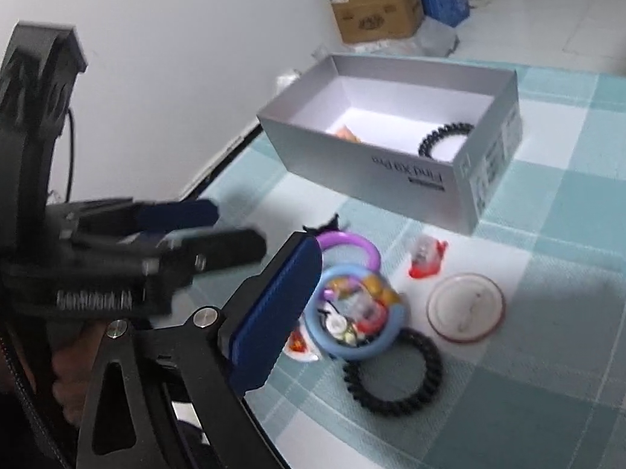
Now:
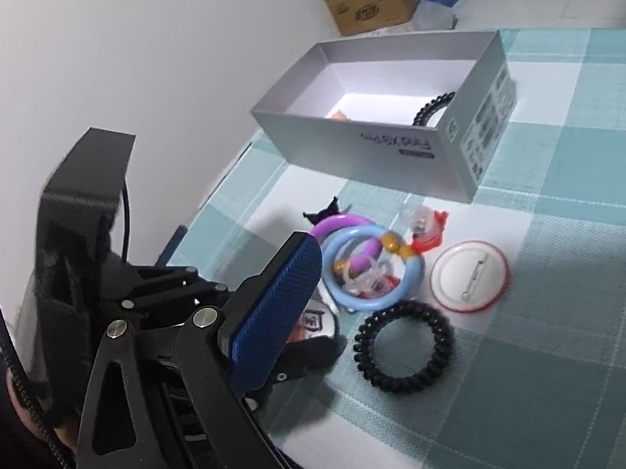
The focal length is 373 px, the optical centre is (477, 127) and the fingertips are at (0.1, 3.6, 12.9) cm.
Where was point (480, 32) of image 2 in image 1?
[498, 70]
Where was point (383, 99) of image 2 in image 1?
[389, 120]
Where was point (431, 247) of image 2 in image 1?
[429, 275]
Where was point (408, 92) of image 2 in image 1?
[415, 117]
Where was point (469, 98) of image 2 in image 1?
[483, 135]
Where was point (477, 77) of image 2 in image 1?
[492, 115]
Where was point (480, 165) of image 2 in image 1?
[483, 200]
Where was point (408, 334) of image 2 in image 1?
[400, 359]
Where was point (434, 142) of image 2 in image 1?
[447, 176]
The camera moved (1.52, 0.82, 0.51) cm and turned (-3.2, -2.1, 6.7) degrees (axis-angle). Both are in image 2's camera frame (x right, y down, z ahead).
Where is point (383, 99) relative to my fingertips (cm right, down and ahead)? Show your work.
Match in image 1: (389, 120)
Lens distortion: small
Without the rotation = (389, 120) rotated by (3.2, 2.1, -6.7) degrees = (402, 109)
Disparity in x = 402 - 383 = 19 px
Pixels from centre = 402 - 477 = -75 px
Depth = (focal length * move right - pixels from centre * move ahead) / disparity = (373 * 1.52 - (-75) * 0.51) / 19 = (566.96 - (-38.25)) / 19 = 605.21 / 19 = 31.9 cm
Right of the camera ~ -8.2 cm
Down from the camera ~ -2.4 cm
From the fingertips = (right, down, depth) - fingertips = (-8.2, -2.4, 31.9) - (0.1, 3.6, 12.9) = (-8.3, -6.0, 19.0) cm
If I closed now, would that point be between the fingertips? no
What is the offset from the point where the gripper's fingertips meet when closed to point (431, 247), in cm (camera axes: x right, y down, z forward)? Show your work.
Match in image 1: (429, 275)
Lens distortion: small
Without the rotation = (429, 275) rotated by (3.2, 2.1, -6.7) degrees = (460, 255)
Disparity in x = 460 - 431 = 29 px
Pixels from centre = 460 - 477 = -17 px
Depth = (focal length * move right - pixels from centre * move ahead) / disparity = (373 * 1.52 - (-17) * 0.51) / 29 = (566.96 - (-8.67)) / 29 = 575.63 / 29 = 19.8 cm
Right of the camera ~ -2.5 cm
Down from the camera ~ 6.6 cm
From the fingertips = (right, down, depth) - fingertips = (-2.5, 6.6, 19.8) - (0.1, 3.6, 12.9) = (-2.6, 3.0, 6.9) cm
If I closed now, would that point be between the fingertips? no
